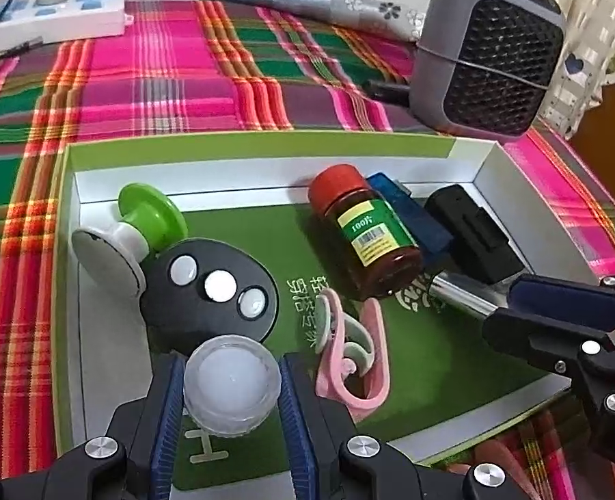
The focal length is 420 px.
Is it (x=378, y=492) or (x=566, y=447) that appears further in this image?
(x=566, y=447)

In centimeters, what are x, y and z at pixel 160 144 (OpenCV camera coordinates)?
(-6.0, -4.5, 16.5)

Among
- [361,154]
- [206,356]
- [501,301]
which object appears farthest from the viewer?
[361,154]

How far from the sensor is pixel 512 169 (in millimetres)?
231

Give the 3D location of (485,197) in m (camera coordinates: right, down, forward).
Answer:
(0.116, -0.033, 0.253)

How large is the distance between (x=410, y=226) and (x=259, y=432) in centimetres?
11.4

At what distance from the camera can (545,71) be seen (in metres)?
0.259

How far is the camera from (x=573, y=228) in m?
0.274

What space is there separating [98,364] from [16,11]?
33.6 centimetres

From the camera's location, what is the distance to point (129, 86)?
0.774ft

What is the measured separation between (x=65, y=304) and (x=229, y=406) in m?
0.061

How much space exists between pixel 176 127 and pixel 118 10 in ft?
0.534

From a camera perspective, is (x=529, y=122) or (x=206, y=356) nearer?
(x=206, y=356)

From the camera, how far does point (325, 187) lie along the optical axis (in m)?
0.181

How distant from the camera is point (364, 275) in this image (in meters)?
0.161

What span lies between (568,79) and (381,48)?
64.9cm

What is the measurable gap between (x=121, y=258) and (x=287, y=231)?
0.271 ft

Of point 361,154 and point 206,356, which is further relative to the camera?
point 361,154

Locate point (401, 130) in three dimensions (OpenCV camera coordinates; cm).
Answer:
(6.8, -8.3, 28.5)

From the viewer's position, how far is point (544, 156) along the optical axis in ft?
1.127

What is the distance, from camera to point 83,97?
220mm

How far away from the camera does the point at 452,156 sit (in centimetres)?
23.5

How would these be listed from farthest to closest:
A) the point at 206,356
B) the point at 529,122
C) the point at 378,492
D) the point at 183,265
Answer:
the point at 529,122
the point at 183,265
the point at 206,356
the point at 378,492
